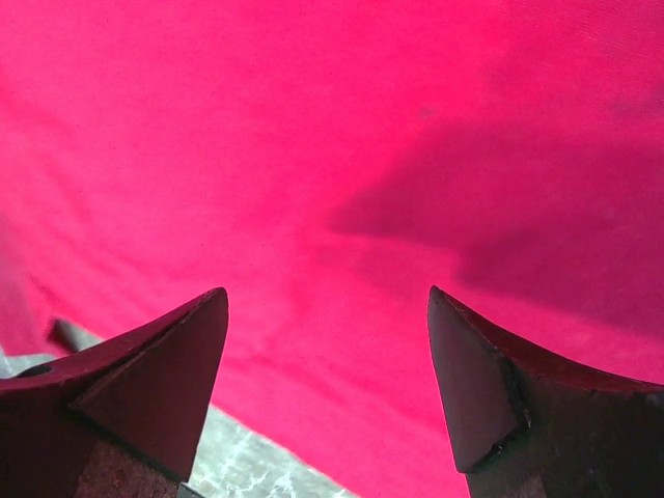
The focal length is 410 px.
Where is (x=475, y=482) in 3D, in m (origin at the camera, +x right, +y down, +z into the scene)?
(0.032, 0.056, 0.096)

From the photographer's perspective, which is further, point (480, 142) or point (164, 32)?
point (164, 32)

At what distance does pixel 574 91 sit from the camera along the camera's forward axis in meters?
0.113

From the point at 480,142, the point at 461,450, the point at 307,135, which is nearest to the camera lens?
the point at 461,450

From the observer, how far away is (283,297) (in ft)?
0.696

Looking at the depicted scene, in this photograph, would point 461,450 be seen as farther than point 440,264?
No

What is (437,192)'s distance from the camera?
146 millimetres

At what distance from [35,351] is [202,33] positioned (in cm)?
43.7

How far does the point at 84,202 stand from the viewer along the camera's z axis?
25.7 centimetres

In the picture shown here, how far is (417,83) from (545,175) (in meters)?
0.050

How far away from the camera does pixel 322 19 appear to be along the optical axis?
0.444ft

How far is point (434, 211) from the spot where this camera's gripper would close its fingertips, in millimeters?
51

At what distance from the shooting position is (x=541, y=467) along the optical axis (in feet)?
0.218

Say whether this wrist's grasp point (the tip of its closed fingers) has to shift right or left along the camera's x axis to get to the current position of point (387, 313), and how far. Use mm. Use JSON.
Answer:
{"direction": "right", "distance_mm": 26}

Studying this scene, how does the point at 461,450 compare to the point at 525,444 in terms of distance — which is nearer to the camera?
the point at 525,444

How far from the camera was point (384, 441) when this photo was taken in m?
0.232

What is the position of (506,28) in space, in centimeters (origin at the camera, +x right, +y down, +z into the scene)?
(4.7, -6.1, 11.3)

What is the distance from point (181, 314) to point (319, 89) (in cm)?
9.1

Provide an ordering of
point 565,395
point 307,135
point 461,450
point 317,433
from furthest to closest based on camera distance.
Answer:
point 317,433 → point 307,135 → point 461,450 → point 565,395

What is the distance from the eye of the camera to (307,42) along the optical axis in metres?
0.141

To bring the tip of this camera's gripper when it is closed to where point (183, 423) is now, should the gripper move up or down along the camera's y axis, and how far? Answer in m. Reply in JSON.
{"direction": "down", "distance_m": 0.029}

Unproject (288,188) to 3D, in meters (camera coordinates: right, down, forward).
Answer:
(-0.022, -0.025, 0.176)

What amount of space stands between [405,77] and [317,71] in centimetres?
3.2

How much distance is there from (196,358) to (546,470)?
0.092m

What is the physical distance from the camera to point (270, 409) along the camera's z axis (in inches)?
10.77

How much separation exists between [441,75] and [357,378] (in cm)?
15.4

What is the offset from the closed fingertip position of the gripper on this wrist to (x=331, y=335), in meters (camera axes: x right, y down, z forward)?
(0.001, 0.027, 0.061)
